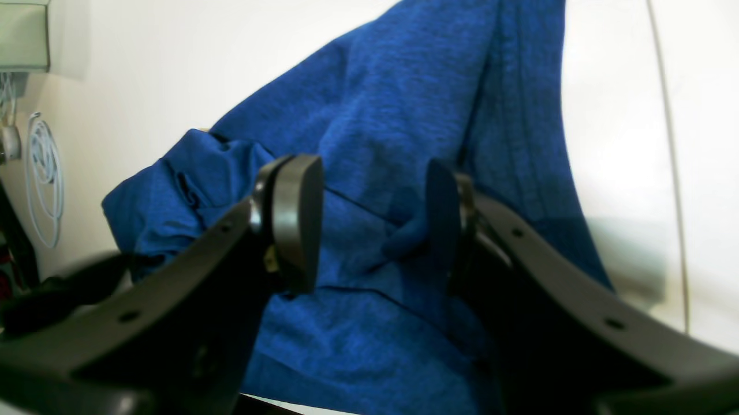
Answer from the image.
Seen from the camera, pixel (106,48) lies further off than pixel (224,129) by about 13.5 cm.
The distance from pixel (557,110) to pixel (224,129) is 17.7 cm.
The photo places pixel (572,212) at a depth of 12.4 cm.
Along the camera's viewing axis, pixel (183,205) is 22.2 cm out.
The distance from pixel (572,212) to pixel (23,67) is 63.4 cm.
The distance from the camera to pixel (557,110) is 12.3 cm.
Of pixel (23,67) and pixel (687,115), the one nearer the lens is pixel (687,115).
